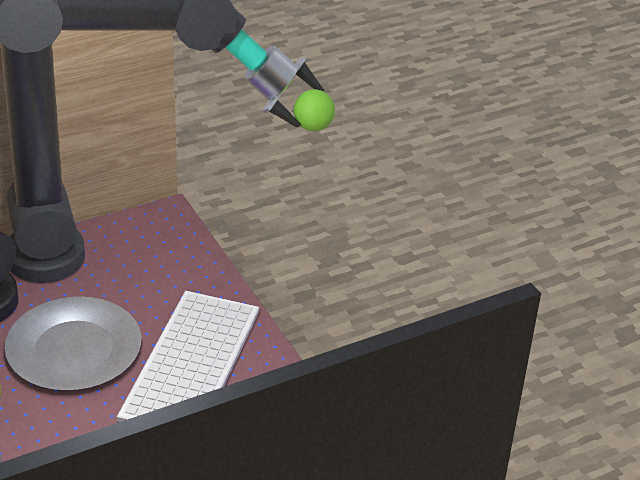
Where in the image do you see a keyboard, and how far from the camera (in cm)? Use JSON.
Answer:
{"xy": [191, 353], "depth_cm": 216.6}

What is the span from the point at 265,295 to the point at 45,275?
1449mm

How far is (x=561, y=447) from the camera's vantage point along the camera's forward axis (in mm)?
3322

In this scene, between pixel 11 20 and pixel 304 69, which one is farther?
pixel 304 69

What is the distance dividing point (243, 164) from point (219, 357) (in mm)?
2041

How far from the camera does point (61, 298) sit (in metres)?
2.254

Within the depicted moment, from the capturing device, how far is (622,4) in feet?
16.461

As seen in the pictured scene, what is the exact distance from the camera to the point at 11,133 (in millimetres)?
2162

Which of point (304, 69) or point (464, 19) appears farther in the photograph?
point (464, 19)

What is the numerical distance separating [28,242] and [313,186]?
6.235ft

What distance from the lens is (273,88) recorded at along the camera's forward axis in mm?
2266

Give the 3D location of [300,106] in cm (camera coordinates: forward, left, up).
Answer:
(229.5, 3.3, 22.4)

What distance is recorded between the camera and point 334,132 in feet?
14.138

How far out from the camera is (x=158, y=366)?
2.140 metres

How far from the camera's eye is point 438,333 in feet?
4.775

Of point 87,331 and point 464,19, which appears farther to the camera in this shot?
point 464,19

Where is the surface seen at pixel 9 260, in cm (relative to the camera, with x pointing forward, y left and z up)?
(219.1, 49.7, -3.3)

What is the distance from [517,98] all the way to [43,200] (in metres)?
2.559
